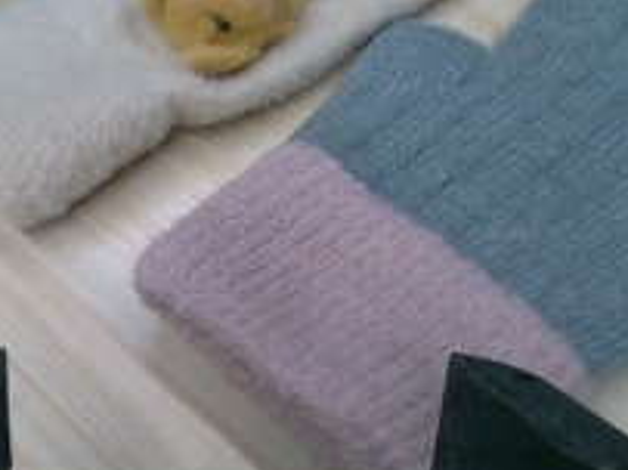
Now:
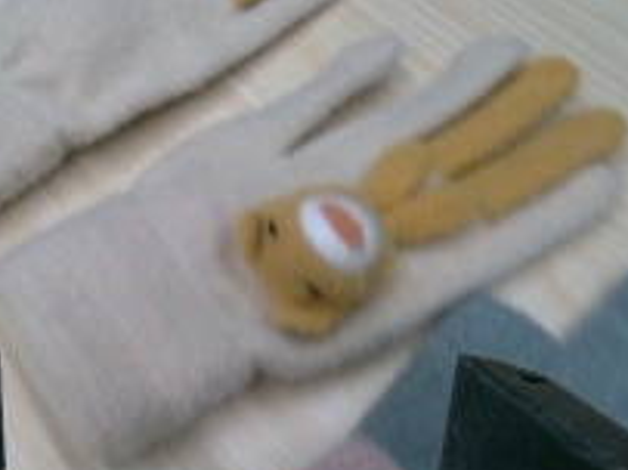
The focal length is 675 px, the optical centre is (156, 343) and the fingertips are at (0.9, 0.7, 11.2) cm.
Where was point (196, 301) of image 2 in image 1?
[103, 61]
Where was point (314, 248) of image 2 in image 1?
out of view
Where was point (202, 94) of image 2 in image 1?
out of view
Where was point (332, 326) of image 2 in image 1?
[248, 61]
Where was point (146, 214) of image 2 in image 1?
[47, 4]
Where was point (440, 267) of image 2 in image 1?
[355, 0]
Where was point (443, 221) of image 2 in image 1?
out of view
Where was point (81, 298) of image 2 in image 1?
out of view
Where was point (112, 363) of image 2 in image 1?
[20, 119]
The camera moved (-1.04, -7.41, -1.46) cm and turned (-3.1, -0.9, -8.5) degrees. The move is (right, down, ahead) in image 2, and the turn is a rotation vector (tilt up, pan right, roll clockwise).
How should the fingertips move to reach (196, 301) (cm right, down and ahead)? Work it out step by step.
Match in image 1: (103, 61)
Lens distortion: small
Corrected for the turn = (103, 61) rotated by (3.1, 0.9, 8.5) degrees = (158, 13)
Disparity in y = 13 - 301 = -288 px
Pixels from centre = 13 - 343 = -330 px
Depth = (focal length × move down - pixels from centre × move ahead) / disparity = (675 × (-7.41) - (-330) × (-1.46)) / (-288) = (-5001.75 - 481.8) / (-288) = -5483.55 / (-288) = 19.0 cm
Right of the camera = (x - centre x) × depth / focal length = (196 - 156) × 19.0 / 675 = 1.1 cm
Down from the camera = (y - centre y) × depth / focal length = (301 - 343) × 19.0 / 675 = -1.2 cm
Offset = (right, down, depth) - fingertips = (1.1, -1.2, 19.0) - (0.9, 0.7, 11.2) = (0.2, -1.9, 7.8) cm
Between the fingers? no
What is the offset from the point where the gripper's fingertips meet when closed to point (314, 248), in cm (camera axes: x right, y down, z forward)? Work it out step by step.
Match in image 1: out of view, so can't triangulate
Estimated depth ≈ 17.9 cm
Right of the camera = (x - centre x) × depth / focal length = (314 - 156) × 17.9 / 675 = 4.2 cm
Down from the camera = (y - centre y) × depth / focal length = (248 - 343) × 17.9 / 675 = -2.5 cm
Offset = (right, down, depth) - fingertips = (4.2, -2.5, 17.9) - (0.9, 0.7, 11.2) = (3.3, -3.2, 6.7) cm
Between the fingers? no
